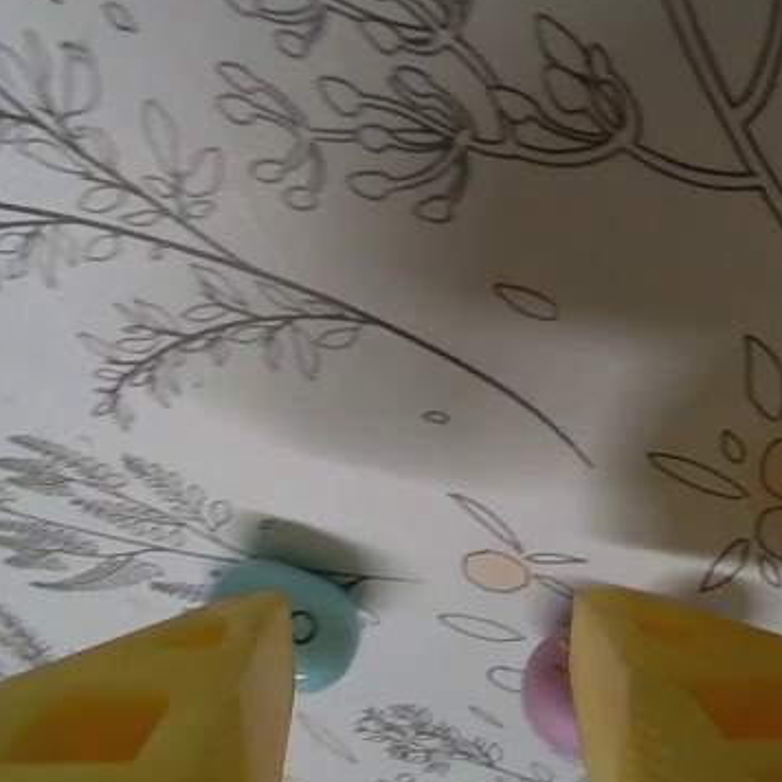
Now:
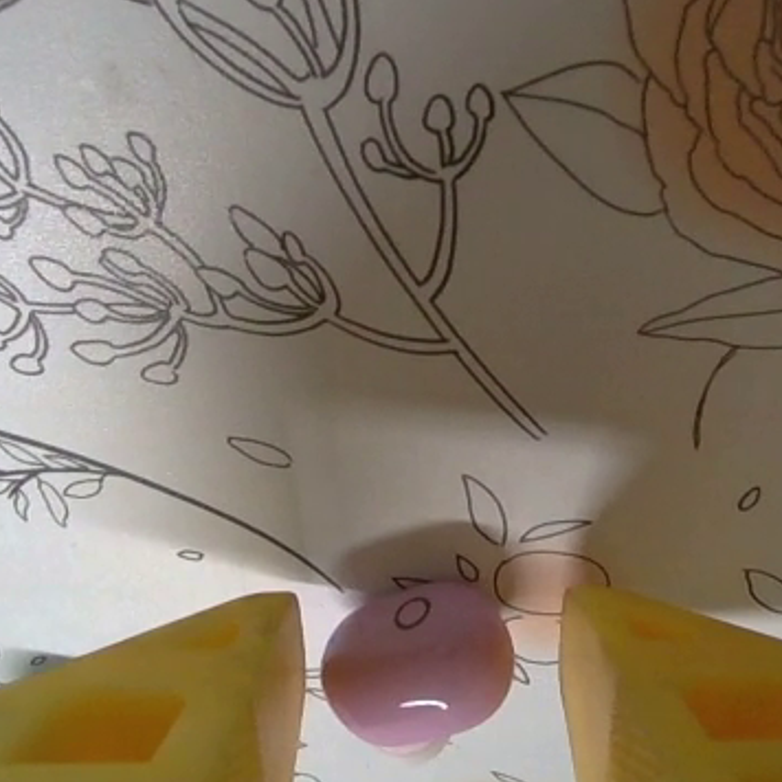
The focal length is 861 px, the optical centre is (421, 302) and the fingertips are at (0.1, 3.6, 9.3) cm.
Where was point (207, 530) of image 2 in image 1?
[458, 390]
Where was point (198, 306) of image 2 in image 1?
[486, 132]
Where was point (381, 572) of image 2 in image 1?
[636, 446]
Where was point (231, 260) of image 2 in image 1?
[529, 78]
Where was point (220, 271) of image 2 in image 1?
[515, 91]
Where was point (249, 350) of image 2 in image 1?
[533, 183]
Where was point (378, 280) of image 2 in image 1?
[688, 101]
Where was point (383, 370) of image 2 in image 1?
[677, 208]
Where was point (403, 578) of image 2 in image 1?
[659, 455]
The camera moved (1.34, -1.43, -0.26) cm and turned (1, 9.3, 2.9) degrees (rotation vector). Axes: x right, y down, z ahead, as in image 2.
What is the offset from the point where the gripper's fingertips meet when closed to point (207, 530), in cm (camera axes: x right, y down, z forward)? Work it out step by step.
Match in image 1: (458, 390)
Lens distortion: small
Without the rotation = (458, 390) rotated by (-1, -9.3, -2.9) degrees = (323, 407)
Parallax in y = 407 - 530 = -123 px
Pixels from centre = 407 - 302 = 105 px
Depth = (focal length * move down - pixels from centre * move ahead) / parallax = (861 * (-1.43) - 105 * (-0.26)) / (-123) = (-1231.23 - (-27.3)) / (-123) = -1203.93 / (-123) = 9.8 cm
Right of the camera = (x - centre x) * depth / focal length = (207 - 421) * 9.8 / 861 = -2.4 cm
Down from the camera = (y - centre y) * depth / focal length = (530 - 302) * 9.8 / 861 = 2.6 cm
From the fingertips = (right, down, depth) - fingertips = (-2.4, 2.6, 9.8) - (0.1, 3.6, 9.3) = (-2.5, -1.0, 0.5) cm
Between the fingers? maybe
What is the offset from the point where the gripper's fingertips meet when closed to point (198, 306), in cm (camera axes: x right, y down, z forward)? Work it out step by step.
Match in image 1: (486, 132)
Lens distortion: small
Without the rotation = (486, 132) rotated by (-1, -9.3, -2.9) degrees = (338, 148)
Parallax in y = 148 - 306 = -158 px
Pixels from centre = 148 - 302 = -154 px
Depth = (focal length * move down - pixels from centre * move ahead) / parallax = (861 * (-1.43) - (-154) * (-0.26)) / (-158) = (-1231.23 - 40.04) / (-158) = -1271.27 / (-158) = 8.0 cm
Right of the camera = (x - centre x) * depth / focal length = (198 - 421) * 8.0 / 861 = -2.1 cm
Down from the camera = (y - centre y) * depth / focal length = (306 - 302) * 8.0 / 861 = 0.0 cm
From the fingertips = (right, down, depth) - fingertips = (-2.1, 0.0, 8.0) - (0.1, 3.6, 9.3) = (-2.2, -3.6, -1.3) cm
Between the fingers? no
